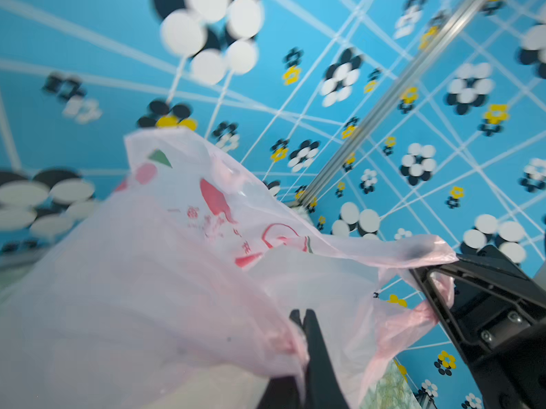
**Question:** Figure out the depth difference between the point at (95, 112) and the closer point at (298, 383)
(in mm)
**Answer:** Roughly 294 millimeters farther from the camera.

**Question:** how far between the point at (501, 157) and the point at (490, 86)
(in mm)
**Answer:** Just about 164 millimeters.

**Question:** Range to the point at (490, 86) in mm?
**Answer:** Estimated at 483 millimeters.

